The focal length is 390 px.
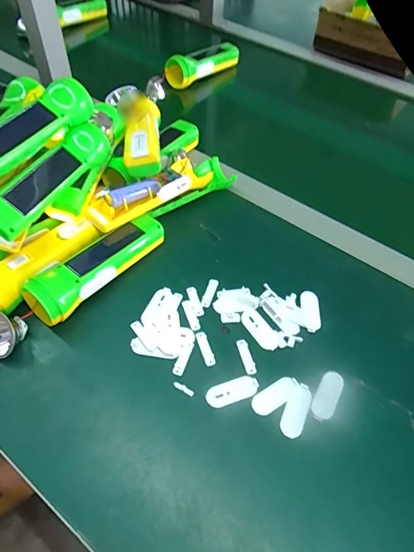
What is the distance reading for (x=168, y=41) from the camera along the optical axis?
114.5 centimetres

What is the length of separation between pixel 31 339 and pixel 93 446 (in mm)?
130

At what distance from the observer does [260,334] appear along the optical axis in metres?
0.405

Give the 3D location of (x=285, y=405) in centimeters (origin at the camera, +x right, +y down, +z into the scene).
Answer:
(7.3, 12.0, 36.1)

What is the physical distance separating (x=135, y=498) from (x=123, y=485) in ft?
0.045

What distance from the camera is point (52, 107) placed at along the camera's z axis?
0.422 meters

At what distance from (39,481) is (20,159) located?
299 mm

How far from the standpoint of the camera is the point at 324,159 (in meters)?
0.998

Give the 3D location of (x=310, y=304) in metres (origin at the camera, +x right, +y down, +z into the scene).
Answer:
(0.113, 0.032, 0.429)

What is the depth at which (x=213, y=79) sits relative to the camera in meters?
0.784

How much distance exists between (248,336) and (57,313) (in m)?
0.192

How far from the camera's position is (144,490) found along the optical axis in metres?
0.317

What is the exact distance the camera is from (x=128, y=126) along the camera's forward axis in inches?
19.63

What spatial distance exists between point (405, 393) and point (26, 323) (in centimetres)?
37.8

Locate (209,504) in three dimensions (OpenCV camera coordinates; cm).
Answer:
(0.2, 18.3, 31.4)

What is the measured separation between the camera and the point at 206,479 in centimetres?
32.6

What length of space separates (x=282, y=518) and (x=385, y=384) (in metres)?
0.160

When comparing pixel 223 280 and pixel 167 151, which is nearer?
pixel 223 280

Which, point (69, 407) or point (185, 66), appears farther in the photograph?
point (185, 66)

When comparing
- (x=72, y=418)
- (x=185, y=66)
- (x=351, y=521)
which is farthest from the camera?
(x=185, y=66)

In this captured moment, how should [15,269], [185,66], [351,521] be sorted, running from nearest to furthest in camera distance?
[351,521] < [15,269] < [185,66]

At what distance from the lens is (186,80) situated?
2.371 ft

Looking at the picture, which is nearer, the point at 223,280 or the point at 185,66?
the point at 223,280
